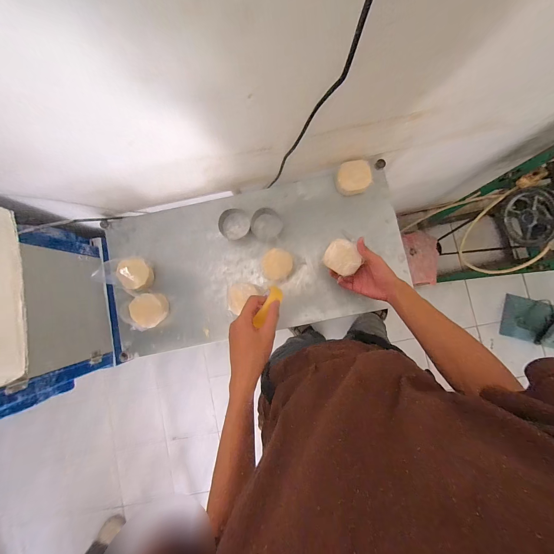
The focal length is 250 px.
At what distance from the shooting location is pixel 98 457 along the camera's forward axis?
1.591 metres

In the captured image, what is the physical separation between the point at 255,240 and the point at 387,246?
35.3 cm

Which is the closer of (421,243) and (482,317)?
(421,243)

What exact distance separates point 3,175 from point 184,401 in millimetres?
1375

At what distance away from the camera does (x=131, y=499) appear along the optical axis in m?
1.480

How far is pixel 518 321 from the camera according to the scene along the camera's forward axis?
1.327 metres

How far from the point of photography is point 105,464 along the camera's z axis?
1.593m

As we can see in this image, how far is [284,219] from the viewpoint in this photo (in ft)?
2.305

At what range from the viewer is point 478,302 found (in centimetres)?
137.0

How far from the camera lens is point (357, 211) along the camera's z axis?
27.07 inches

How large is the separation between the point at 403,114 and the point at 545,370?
0.582 meters

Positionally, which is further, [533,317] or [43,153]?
[533,317]

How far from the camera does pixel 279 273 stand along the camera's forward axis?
0.640 m

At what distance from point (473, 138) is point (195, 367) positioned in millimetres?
1654

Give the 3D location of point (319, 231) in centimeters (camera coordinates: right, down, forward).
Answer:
(11.6, -12.6, 69.3)

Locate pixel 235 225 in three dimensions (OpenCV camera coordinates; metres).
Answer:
(-0.117, -0.145, 0.704)

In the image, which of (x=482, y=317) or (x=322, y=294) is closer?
(x=322, y=294)

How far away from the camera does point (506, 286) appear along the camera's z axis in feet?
4.420

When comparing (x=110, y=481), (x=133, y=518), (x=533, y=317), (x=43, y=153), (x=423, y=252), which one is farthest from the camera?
(x=110, y=481)

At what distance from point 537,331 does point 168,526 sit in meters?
2.264

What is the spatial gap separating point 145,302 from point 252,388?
0.407 m

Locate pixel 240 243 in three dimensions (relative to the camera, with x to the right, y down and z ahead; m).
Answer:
(-0.100, -0.092, 0.700)

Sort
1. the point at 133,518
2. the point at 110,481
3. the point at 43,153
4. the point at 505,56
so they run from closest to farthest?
the point at 43,153
the point at 505,56
the point at 133,518
the point at 110,481
